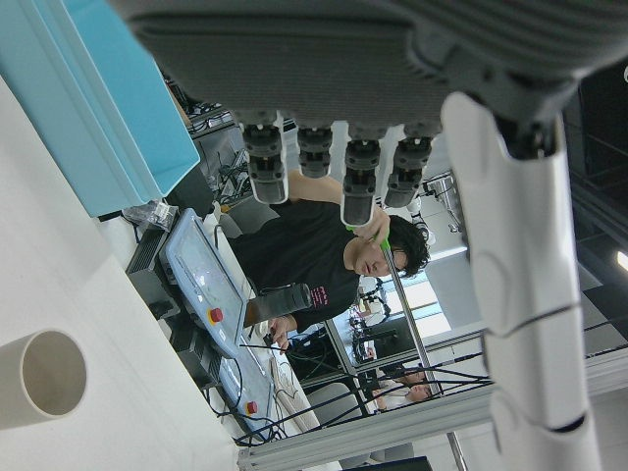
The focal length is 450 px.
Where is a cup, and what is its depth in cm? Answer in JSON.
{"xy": [42, 363], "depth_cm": 43.8}
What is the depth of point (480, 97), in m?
0.075
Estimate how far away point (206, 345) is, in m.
0.951
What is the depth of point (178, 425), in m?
0.733
